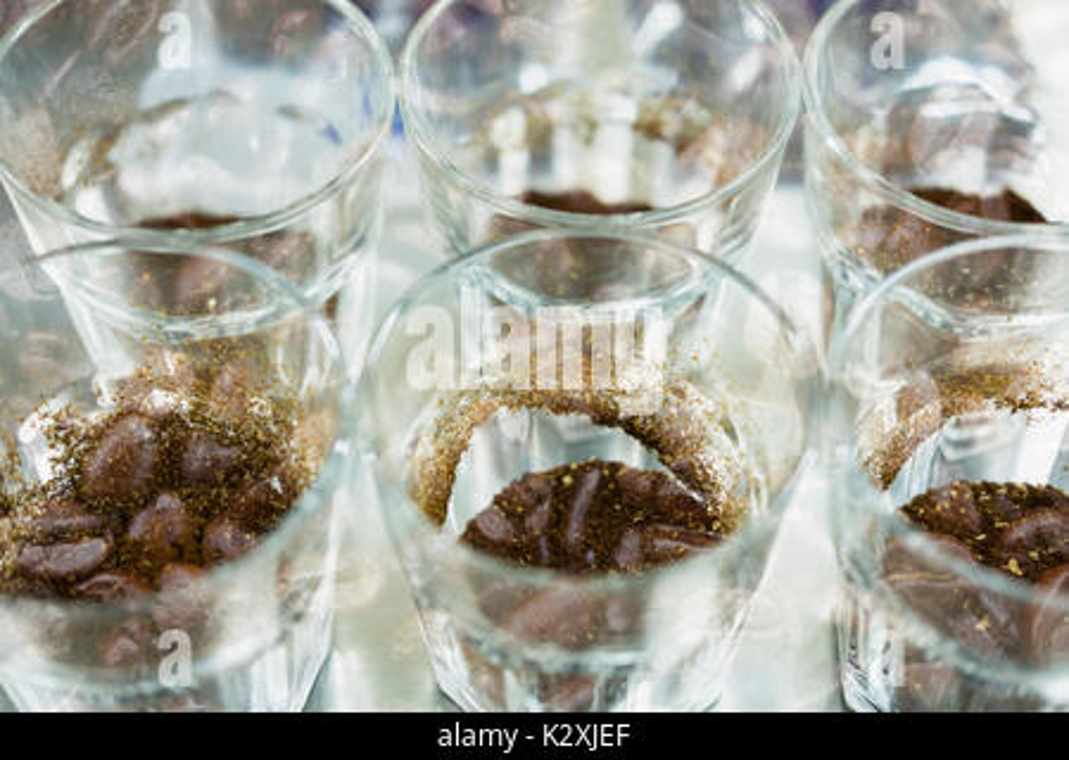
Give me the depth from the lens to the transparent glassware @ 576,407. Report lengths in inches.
The depth is 14 in.
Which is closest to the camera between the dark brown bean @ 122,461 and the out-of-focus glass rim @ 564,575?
The out-of-focus glass rim, it seems.
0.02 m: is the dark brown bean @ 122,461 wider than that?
No
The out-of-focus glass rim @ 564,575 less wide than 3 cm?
No
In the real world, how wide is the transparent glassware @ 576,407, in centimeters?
Looks like 6 cm.
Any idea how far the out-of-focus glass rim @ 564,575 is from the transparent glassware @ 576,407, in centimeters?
About 6 cm apart.
